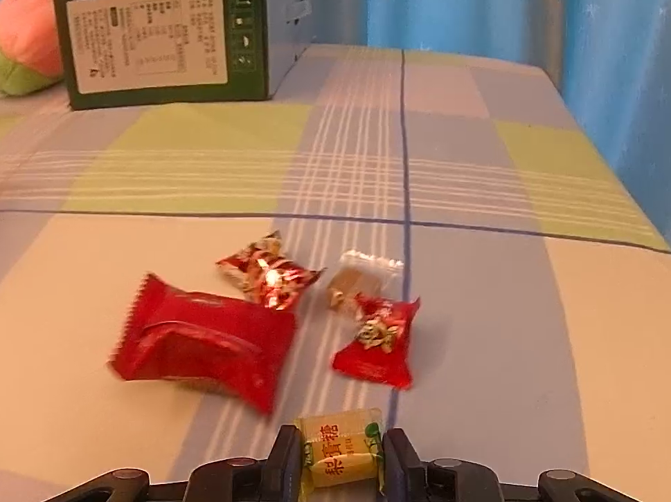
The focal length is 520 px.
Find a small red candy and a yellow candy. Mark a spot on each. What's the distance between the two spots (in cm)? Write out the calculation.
Small red candy: pixel (378, 346), depth ≈ 19.6 cm
Yellow candy: pixel (338, 453), depth ≈ 13.8 cm
Gap across the image ≈ 3.0 cm
Depth gap = 19.6 - 13.8 = 5.8 cm
Total distance = sqrt(gap across the image^2 + depth gap^2) = sqrt(3.0^2 + 5.8^2) = 6.5 cm
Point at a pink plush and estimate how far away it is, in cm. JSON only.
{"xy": [23, 39], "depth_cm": 39.8}
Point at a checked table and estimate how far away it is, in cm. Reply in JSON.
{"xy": [584, 322], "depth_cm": 22.2}
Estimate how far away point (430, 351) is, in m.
0.210
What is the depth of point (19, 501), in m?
0.154
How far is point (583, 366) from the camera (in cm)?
20.4
